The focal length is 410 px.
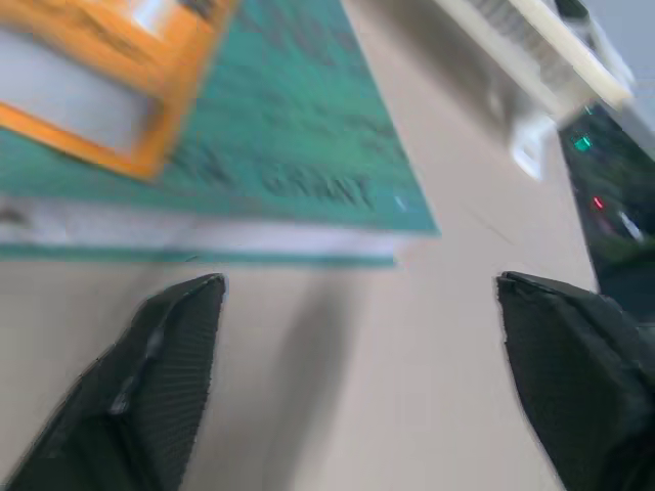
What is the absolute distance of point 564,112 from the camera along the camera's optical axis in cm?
32.5

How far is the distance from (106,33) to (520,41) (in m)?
0.299

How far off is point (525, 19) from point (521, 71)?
4.1 cm

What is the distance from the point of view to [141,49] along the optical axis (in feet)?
0.352

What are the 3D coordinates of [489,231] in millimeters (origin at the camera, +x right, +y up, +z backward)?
(118, 11, -285)

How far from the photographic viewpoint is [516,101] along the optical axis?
343mm

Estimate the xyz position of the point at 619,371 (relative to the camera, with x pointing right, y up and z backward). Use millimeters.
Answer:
(45, -19, -60)

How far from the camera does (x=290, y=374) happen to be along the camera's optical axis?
5.25 inches

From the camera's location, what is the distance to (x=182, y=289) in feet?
0.270

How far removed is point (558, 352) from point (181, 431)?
70mm

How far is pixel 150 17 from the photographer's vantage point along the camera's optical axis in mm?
112

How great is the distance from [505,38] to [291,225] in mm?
271

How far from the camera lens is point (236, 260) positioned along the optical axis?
0.142 meters

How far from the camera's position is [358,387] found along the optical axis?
5.79 inches

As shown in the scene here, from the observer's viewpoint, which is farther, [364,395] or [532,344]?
[364,395]

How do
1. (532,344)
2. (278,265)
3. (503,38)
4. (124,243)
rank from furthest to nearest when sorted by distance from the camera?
(503,38)
(278,265)
(124,243)
(532,344)

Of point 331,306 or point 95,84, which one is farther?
point 331,306

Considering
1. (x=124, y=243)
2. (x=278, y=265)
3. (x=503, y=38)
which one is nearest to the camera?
(x=124, y=243)

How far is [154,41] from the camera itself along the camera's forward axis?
11.1cm

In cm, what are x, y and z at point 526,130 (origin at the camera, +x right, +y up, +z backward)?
(18.7, 10.7, -36.8)

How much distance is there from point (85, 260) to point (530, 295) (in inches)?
4.48

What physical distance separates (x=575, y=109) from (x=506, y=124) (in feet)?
0.329
